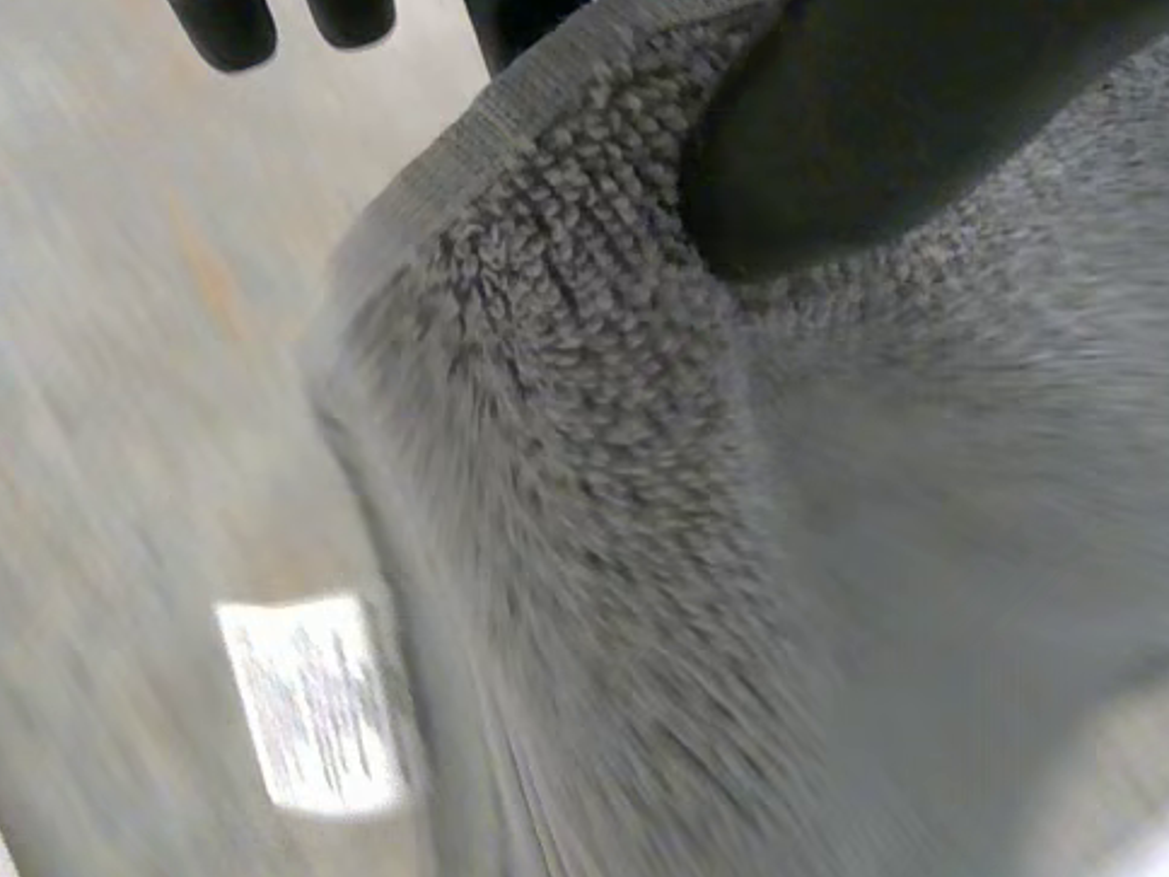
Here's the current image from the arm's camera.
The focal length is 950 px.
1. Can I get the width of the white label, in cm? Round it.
About 8 cm.
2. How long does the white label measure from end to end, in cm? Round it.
It's about 12 cm long.
